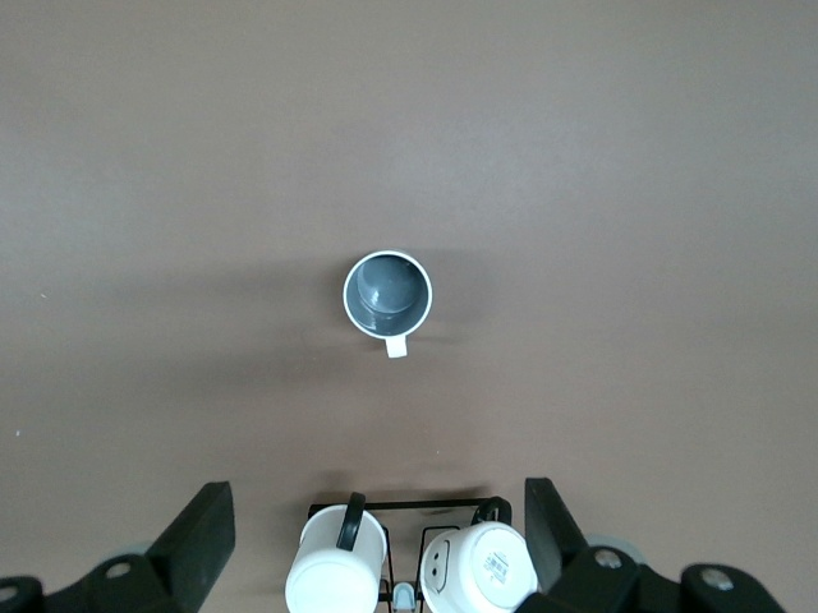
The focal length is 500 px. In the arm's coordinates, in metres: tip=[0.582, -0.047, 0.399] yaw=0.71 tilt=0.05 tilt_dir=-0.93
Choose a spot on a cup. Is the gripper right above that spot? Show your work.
Cup: pixel (387, 287)
Going straight down, the gripper lands at: (400, 304)
Error right in the image ≈ -0.014 m
Error up in the image ≈ 0.020 m
Image right, in the arm's axes = (cos(yaw), sin(yaw)) = (cos(0.71), sin(0.71)) = (0.758, 0.652)
Image up, in the arm's axes = (-sin(yaw), cos(yaw)) = (-0.652, 0.758)
Move = error right · image right + error up · image up = -0.014 · (0.758, 0.652) + 0.020 · (-0.652, 0.758) = (-0.024, 0.006) m
Target = tip + move = (0.582, -0.047) + (-0.024, 0.006) = (0.558, -0.041) m
Length of the move = √((-0.024)² + 0.006²) = 0.025 m
Lined up (within 0.02 m)? 0.025 ≥ 0.02, so no
